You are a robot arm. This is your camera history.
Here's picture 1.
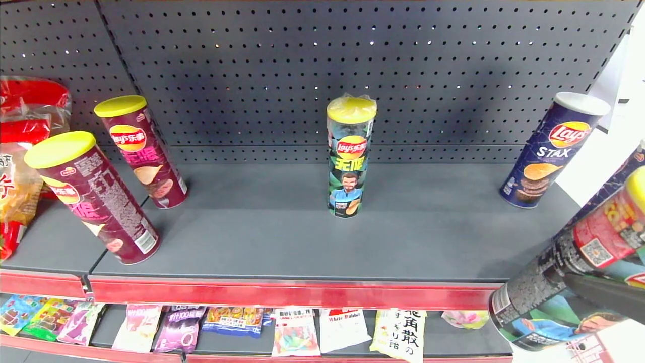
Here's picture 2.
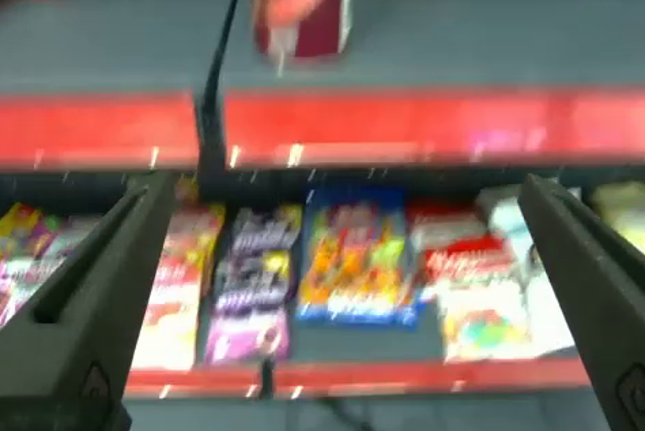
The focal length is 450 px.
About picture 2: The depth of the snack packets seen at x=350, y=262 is 627 mm.
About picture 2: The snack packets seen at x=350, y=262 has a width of 154 mm.
